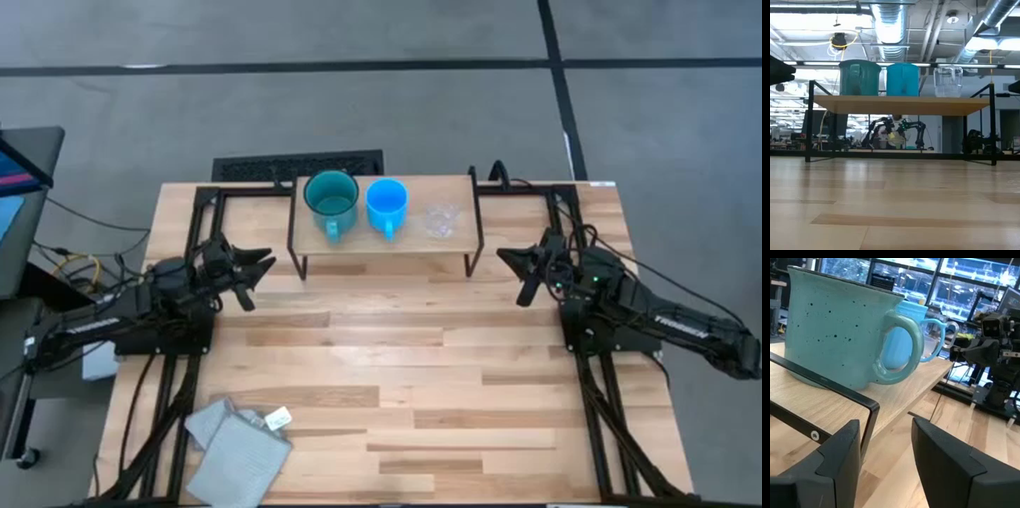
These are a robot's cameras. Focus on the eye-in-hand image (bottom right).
**How much space is there between your fingertips and the teal mug at (838, 326)? No need to be exact.**
~5 in

